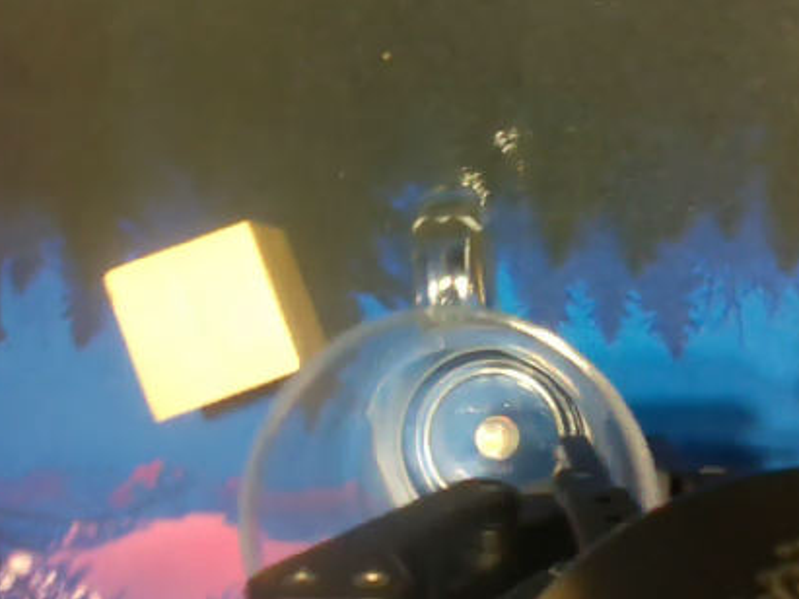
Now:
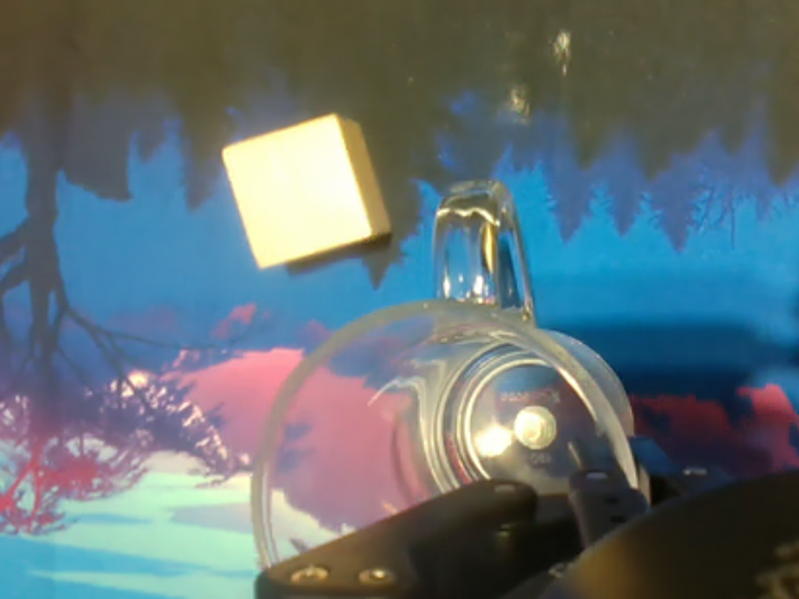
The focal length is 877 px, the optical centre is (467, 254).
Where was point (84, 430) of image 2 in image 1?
out of view
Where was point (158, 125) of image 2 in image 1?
[36, 247]
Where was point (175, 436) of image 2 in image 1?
out of view
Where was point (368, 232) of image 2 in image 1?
[295, 364]
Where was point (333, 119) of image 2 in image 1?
[245, 226]
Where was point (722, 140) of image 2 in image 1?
[716, 224]
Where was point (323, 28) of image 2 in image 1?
[234, 120]
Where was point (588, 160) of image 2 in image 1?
[560, 256]
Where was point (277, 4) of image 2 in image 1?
[177, 96]
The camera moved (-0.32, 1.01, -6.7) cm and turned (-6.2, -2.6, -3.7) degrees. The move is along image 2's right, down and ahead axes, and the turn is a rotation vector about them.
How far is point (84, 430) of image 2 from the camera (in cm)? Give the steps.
In image 1: out of view, so can't triangulate
Depth ≈ 41.3 cm
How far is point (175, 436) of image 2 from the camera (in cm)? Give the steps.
In image 1: out of view, so can't triangulate
Depth ≈ 41.0 cm
